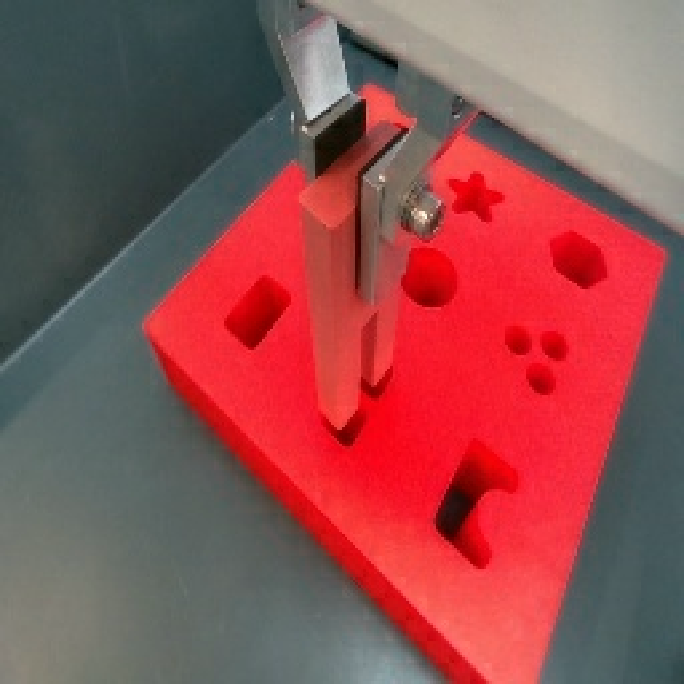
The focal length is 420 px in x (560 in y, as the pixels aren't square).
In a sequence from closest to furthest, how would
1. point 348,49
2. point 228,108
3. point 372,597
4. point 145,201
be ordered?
point 372,597, point 145,201, point 228,108, point 348,49

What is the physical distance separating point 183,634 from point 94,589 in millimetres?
53

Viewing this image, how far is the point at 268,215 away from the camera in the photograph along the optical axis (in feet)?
0.880

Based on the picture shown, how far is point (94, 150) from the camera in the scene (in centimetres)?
28.9

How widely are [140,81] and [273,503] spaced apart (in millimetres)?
245

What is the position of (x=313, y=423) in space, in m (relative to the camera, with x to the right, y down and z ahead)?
(-0.010, 0.030, 0.207)

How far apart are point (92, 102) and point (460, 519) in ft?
1.016

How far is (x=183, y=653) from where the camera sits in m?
0.207

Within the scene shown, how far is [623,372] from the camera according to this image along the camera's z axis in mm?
220

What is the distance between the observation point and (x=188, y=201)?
349mm

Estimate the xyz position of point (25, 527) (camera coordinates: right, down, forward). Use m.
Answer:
(-0.174, 0.079, 0.232)

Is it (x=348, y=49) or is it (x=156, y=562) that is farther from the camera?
(x=348, y=49)

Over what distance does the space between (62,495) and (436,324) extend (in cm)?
22.8

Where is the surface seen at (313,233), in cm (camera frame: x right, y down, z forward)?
(-0.6, -2.4, 12.4)

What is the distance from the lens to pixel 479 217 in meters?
0.295

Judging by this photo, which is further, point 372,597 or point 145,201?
point 145,201

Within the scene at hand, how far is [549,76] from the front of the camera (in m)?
0.065

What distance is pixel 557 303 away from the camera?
0.240m

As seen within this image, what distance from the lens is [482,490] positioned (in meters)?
0.223

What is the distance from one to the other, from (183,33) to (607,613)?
39.7cm

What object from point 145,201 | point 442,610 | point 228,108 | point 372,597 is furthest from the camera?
point 228,108

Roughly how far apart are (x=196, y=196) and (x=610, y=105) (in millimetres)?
336

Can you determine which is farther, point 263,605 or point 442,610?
point 263,605
